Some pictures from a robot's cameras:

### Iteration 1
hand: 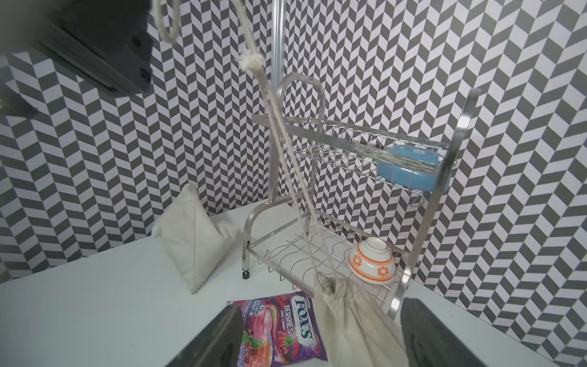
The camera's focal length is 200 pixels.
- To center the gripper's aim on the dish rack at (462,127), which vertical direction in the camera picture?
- Up.
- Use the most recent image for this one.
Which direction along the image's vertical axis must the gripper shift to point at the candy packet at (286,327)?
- Down.

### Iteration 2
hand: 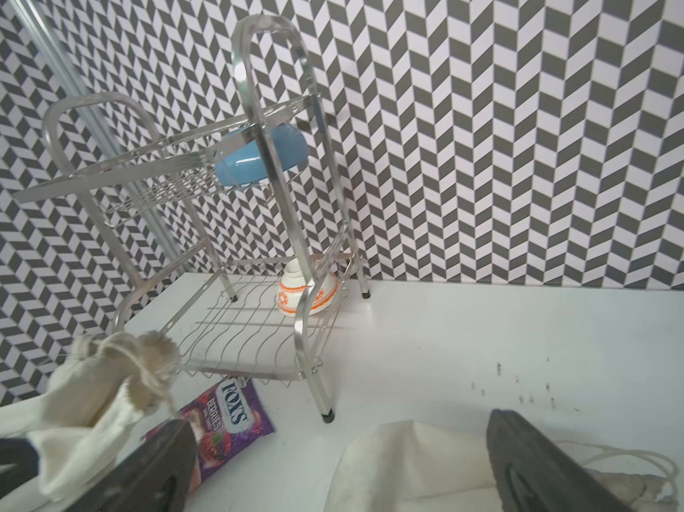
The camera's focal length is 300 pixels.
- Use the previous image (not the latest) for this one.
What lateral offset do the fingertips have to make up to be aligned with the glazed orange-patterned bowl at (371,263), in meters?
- 0.141 m right.
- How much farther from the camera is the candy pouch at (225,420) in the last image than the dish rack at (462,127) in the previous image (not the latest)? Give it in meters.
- 0.166 m.
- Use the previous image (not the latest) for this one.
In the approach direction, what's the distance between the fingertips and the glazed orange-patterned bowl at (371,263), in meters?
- 0.276 m.
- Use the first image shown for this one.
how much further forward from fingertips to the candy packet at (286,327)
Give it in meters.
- 0.165 m.
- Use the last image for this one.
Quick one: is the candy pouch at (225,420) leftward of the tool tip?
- Yes.
